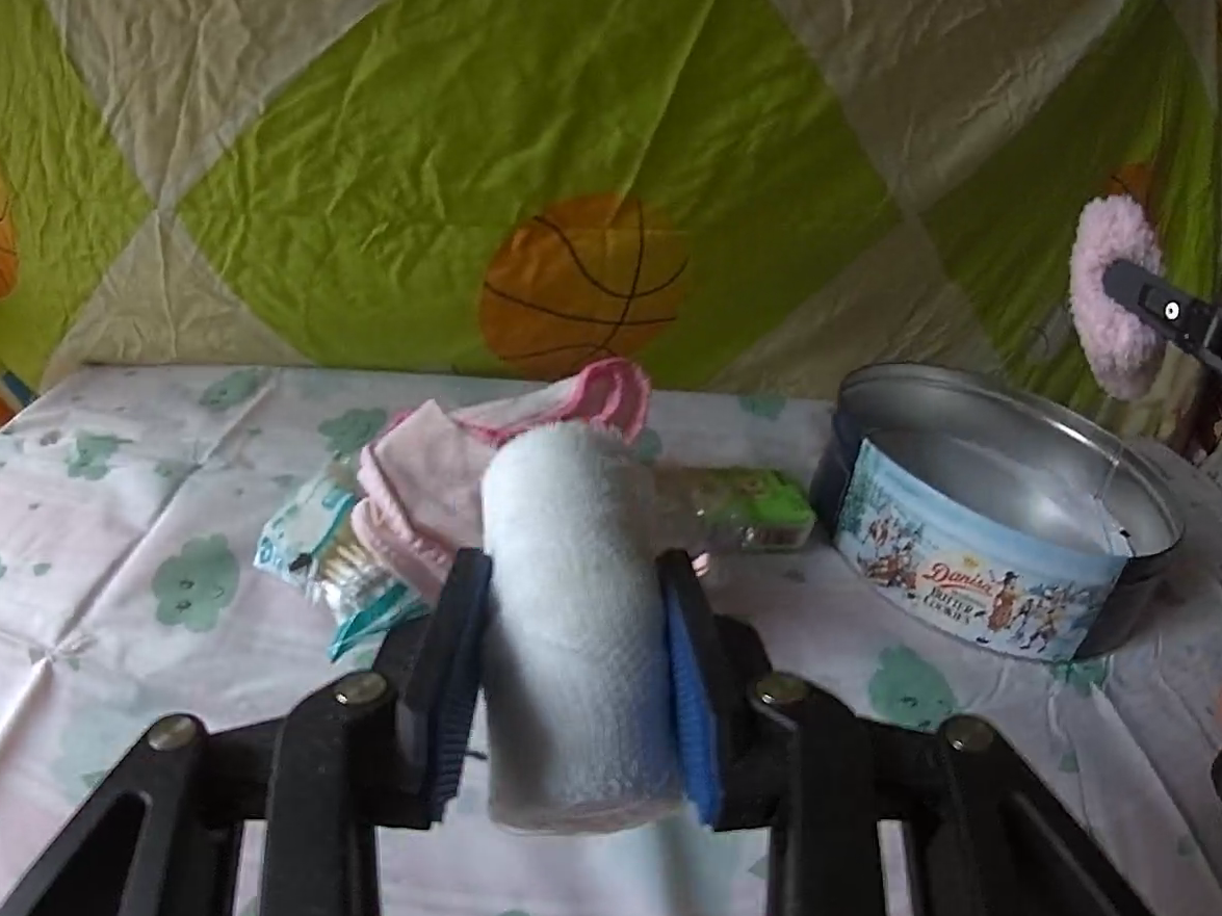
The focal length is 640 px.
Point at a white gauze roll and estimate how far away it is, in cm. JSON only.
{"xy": [580, 728], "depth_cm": 8.3}
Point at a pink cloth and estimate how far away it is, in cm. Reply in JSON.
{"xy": [424, 466], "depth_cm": 24.6}
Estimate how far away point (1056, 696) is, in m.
0.22
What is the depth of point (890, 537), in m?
0.29
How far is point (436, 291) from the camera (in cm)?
43.0
